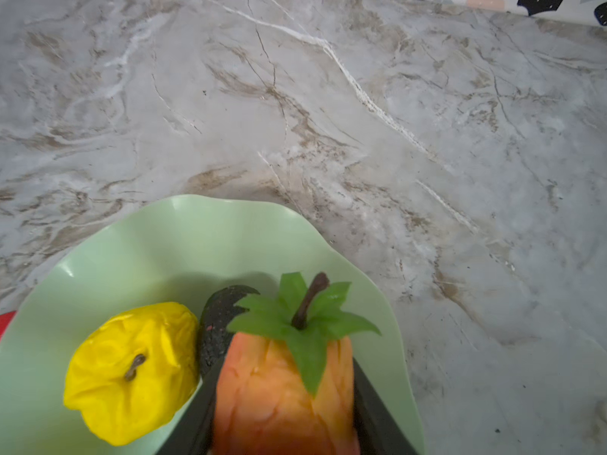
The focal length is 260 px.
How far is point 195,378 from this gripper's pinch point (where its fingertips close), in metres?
0.078

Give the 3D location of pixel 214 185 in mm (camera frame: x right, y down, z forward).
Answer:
(-85, -38, 236)

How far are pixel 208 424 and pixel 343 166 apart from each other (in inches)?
8.94

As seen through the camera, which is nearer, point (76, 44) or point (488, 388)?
point (488, 388)

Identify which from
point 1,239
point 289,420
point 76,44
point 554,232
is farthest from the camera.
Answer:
point 76,44

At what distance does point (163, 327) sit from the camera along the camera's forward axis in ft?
0.428

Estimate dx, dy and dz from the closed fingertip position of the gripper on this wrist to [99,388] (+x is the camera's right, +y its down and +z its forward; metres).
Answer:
(-0.094, 0.027, 0.027)

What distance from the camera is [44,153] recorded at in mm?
229

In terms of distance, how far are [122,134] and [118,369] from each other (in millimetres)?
218

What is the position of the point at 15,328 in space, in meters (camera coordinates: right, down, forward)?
(-0.153, 0.050, 0.124)

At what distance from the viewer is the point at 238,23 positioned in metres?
0.316

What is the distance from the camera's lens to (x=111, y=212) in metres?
0.217

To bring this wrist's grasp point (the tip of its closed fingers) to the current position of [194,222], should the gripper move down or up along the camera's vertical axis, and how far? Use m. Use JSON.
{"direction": "up", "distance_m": 0.052}

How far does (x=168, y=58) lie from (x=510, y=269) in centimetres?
40.4

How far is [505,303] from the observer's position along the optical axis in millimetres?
225

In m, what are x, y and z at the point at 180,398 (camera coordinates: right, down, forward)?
(-0.064, 0.083, 0.129)

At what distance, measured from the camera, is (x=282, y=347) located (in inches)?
2.83

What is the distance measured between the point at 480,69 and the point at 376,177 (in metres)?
0.205

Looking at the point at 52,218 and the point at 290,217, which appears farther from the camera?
the point at 52,218

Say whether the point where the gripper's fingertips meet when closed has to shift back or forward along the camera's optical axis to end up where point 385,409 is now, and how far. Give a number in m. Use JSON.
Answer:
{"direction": "back", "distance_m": 0.024}

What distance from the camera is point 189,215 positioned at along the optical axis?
0.165 meters

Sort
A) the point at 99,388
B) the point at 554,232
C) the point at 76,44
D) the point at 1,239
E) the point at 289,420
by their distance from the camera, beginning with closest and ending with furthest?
the point at 289,420
the point at 99,388
the point at 1,239
the point at 554,232
the point at 76,44

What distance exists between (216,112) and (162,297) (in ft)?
0.604

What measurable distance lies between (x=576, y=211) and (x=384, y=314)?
0.816ft

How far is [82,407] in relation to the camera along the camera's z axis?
118 mm

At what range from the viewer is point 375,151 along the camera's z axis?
0.874ft

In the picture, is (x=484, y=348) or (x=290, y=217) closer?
(x=290, y=217)
